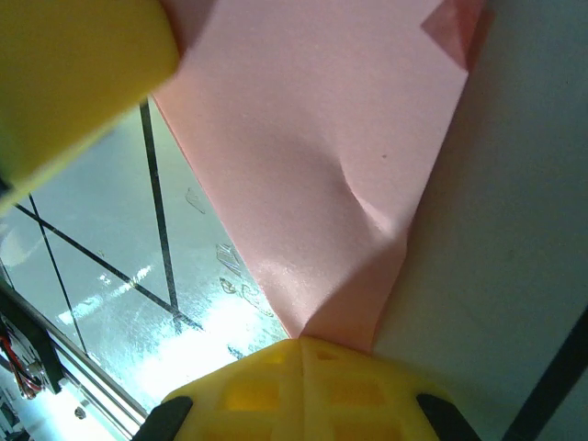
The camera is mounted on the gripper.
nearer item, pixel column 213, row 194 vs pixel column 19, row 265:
pixel column 213, row 194
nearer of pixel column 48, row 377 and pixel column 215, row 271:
pixel column 215, row 271
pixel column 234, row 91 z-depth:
7.2 cm
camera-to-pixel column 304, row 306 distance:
8.7 cm
